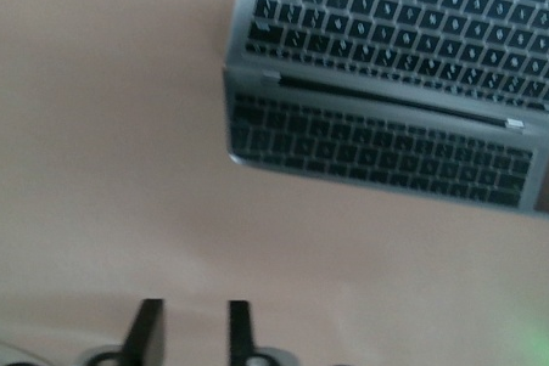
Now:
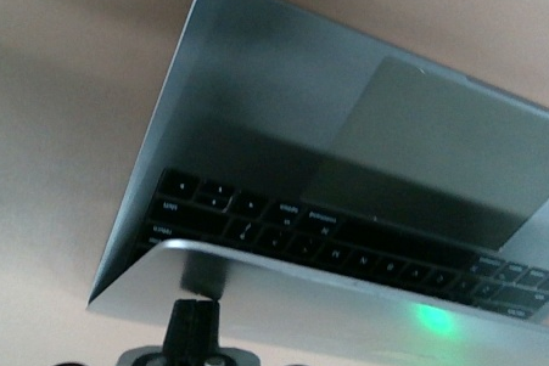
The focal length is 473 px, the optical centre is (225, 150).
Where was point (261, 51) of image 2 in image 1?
out of view
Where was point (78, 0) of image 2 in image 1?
out of view
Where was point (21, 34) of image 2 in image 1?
out of view
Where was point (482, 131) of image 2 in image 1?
out of view
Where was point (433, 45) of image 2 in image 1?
out of view
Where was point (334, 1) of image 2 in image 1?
out of view
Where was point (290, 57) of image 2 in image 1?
out of view
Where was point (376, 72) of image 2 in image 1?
out of view
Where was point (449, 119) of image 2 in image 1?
out of view
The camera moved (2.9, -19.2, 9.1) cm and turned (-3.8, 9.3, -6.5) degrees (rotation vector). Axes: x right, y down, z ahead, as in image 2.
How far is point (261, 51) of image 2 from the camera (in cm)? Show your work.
Same point in image 1: out of view, so can't triangulate
Estimated depth ≈ 19.8 cm
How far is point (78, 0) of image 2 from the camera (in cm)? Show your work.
Same point in image 1: out of view, so can't triangulate
Estimated depth ≈ 18.5 cm
